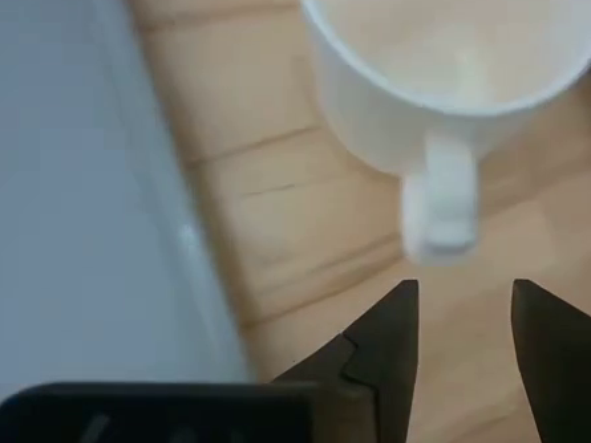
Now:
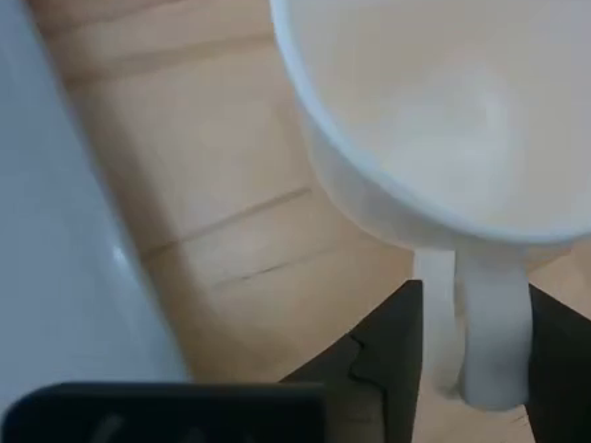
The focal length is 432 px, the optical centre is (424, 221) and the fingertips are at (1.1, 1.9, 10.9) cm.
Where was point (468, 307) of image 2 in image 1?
[430, 174]
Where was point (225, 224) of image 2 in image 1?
[248, 149]
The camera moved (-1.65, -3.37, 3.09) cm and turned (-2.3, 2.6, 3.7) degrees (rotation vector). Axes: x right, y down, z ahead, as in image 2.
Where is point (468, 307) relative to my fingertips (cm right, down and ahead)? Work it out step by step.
Match in image 1: (430, 174)
Lens distortion: small
Without the rotation = (430, 174) rotated by (2.3, -2.6, -3.7) degrees = (407, 157)
Parallax in y = 157 - 307 = -150 px
Pixels from centre = 157 - 221 = -64 px
Depth = (focal length * move down - pixels from centre * move ahead) / parallax = (432 * (-3.37) - (-64) * 3.09) / (-150) = (-1455.84 - (-197.76)) / (-150) = -1258.08 / (-150) = 8.4 cm
Right of the camera = (x - centre x) * depth / focal length = (468 - 424) * 8.4 / 432 = 0.9 cm
Down from the camera = (y - centre y) * depth / focal length = (307 - 221) * 8.4 / 432 = 1.7 cm
Offset = (right, down, depth) - fingertips = (0.9, 1.7, 8.4) - (1.1, 1.9, 10.9) = (-0.2, -0.2, -2.5) cm
Between the fingers? maybe
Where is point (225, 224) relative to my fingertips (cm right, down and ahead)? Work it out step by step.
Match in image 1: (248, 149)
Lens distortion: small
Without the rotation = (248, 149) rotated by (2.3, -2.6, -3.7) degrees = (218, 142)
Parallax in y = 142 - 224 = -82 px
Pixels from centre = 142 - 221 = -79 px
Depth = (focal length * move down - pixels from centre * move ahead) / parallax = (432 * (-3.37) - (-79) * 3.09) / (-82) = (-1455.84 - (-244.11)) / (-82) = -1211.73 / (-82) = 14.8 cm
Right of the camera = (x - centre x) * depth / focal length = (225 - 424) * 14.8 / 432 = -6.8 cm
Down from the camera = (y - centre y) * depth / focal length = (224 - 221) * 14.8 / 432 = 0.1 cm
Offset = (right, down, depth) - fingertips = (-6.8, 0.1, 14.8) - (1.1, 1.9, 10.9) = (-7.9, -1.8, 3.9) cm
Between the fingers? no
